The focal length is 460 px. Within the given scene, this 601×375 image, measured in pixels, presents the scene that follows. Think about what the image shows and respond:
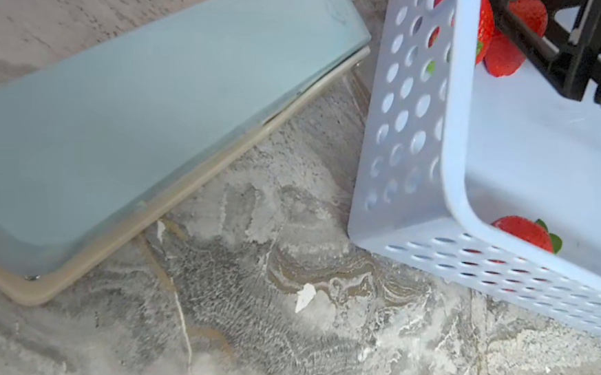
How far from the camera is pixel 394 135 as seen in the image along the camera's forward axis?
189 mm

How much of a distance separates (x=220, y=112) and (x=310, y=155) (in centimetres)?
8.2

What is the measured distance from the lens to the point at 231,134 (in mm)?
137

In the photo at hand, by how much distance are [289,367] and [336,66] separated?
4.49 inches

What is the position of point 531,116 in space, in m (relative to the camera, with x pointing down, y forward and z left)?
(-0.043, 0.287, -0.153)

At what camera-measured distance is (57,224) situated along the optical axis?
108 millimetres

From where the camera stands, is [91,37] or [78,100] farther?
[91,37]

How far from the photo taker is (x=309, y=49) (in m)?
0.160

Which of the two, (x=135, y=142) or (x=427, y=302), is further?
(x=427, y=302)

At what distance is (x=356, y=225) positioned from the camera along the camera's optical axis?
0.200 metres

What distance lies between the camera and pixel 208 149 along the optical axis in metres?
0.132

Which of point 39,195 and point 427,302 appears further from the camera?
point 427,302

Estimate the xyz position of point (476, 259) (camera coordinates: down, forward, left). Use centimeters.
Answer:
(2.8, 17.9, -7.3)

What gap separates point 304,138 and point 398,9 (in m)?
0.077

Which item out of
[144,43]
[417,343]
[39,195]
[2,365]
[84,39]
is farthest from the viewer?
[417,343]

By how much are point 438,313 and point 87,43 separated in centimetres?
18.3

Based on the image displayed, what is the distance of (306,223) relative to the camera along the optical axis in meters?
0.204

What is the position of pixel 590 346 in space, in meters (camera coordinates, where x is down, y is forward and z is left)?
(0.099, 0.272, -0.193)

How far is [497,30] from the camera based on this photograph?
10.26 inches

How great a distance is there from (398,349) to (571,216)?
16.4cm

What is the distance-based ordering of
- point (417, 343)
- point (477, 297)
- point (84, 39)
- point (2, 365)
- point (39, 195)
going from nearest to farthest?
point (39, 195) < point (2, 365) < point (84, 39) < point (417, 343) < point (477, 297)

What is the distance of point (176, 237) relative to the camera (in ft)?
0.594

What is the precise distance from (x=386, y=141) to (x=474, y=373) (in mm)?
128
